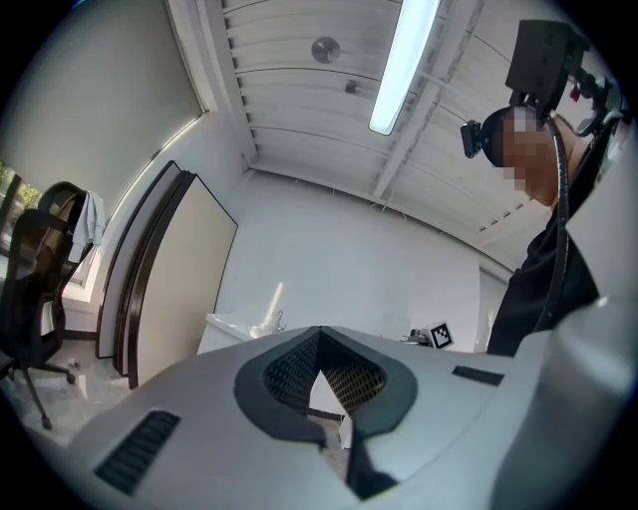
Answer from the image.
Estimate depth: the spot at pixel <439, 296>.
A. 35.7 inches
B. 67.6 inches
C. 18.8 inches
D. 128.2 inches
B
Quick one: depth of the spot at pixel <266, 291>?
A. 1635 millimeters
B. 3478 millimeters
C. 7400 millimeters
A
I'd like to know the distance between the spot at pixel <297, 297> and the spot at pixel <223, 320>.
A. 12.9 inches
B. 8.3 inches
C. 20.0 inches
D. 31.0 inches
D
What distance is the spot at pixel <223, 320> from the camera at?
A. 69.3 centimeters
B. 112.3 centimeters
B
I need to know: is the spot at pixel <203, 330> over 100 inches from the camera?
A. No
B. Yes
A
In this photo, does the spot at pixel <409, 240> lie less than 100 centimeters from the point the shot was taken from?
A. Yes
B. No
B
